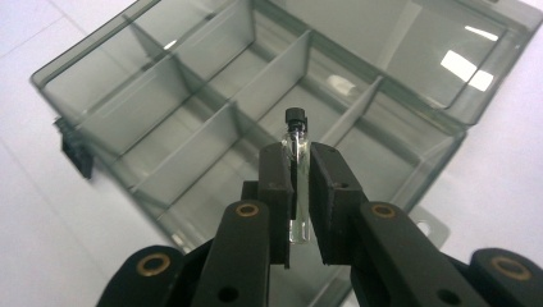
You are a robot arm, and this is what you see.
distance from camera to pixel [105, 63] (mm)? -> 204 millimeters
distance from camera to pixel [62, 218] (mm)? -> 166 millimeters
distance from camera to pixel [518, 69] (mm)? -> 190 millimeters
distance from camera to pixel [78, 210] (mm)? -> 168 millimeters
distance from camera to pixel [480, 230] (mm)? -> 153 millimeters
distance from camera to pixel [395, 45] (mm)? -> 199 millimeters
